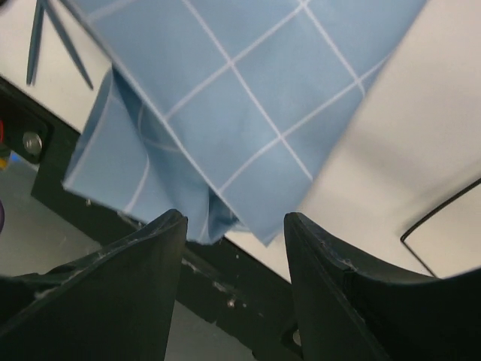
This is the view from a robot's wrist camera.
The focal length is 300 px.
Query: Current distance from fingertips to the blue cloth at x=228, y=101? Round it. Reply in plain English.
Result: From the end effector fingertips to the blue cloth at x=228, y=101 it is 6 inches.
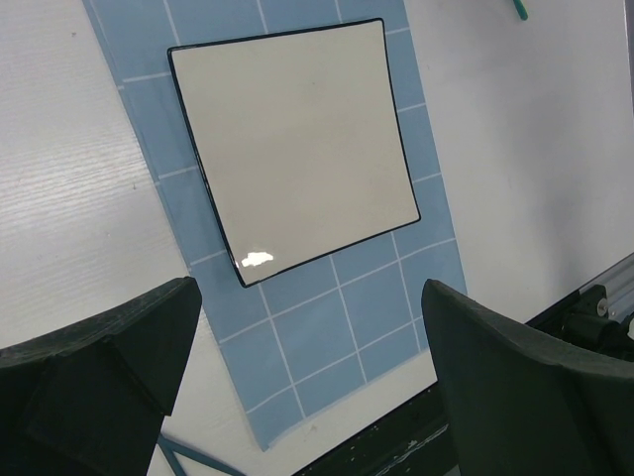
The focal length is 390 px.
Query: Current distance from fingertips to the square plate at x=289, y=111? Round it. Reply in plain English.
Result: From the end effector fingertips to the square plate at x=289, y=111 it is 10 inches.
